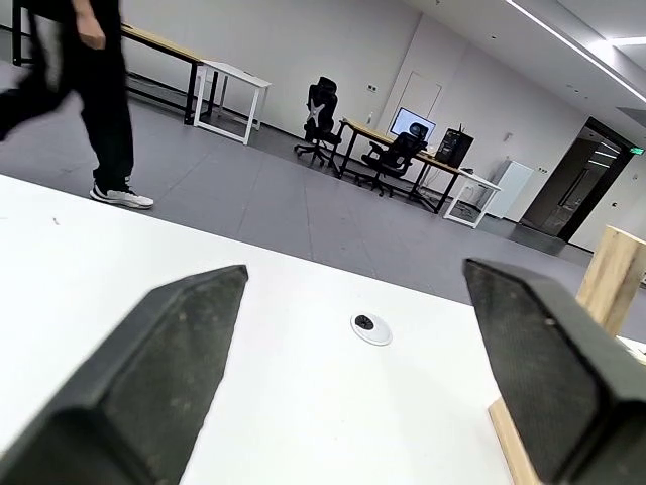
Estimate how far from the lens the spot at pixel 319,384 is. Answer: 30.5 centimetres
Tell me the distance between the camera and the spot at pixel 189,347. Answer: 6.8 centimetres
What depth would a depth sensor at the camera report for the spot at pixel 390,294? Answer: 52.0 centimetres
